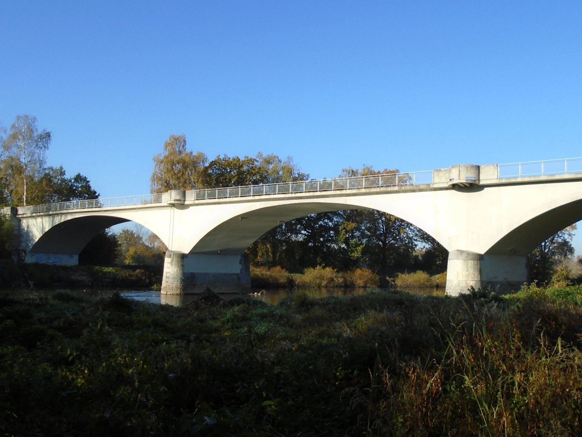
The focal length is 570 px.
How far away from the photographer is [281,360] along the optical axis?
583cm

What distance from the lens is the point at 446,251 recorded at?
169 feet

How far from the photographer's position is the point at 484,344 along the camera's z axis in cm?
451

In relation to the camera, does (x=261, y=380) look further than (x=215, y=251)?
No

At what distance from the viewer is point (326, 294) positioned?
34.3 metres

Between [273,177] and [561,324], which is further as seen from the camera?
[273,177]

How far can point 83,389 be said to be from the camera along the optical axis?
14.6ft

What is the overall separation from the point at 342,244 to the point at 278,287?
9.82 m

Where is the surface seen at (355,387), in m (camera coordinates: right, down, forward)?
(0.55, 1.45, 4.86)

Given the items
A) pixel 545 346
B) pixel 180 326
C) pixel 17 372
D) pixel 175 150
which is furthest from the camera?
pixel 175 150

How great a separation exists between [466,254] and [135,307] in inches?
668

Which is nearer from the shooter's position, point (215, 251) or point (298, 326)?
point (298, 326)

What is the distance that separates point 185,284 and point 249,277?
6.26 meters

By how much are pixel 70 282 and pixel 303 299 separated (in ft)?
104

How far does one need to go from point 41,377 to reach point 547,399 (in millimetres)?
3565

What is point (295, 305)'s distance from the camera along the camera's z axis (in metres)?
13.5

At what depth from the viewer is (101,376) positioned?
4.63 metres

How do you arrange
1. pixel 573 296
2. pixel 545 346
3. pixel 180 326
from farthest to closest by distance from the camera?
pixel 573 296 → pixel 180 326 → pixel 545 346

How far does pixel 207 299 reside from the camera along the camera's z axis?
15760 mm

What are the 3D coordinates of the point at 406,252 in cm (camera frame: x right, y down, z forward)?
(1073, 315, 5289)

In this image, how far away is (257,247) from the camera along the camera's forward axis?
5333 centimetres

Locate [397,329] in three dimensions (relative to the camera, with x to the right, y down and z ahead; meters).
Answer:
(1.15, 1.19, 6.12)

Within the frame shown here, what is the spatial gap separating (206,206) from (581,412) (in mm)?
33430
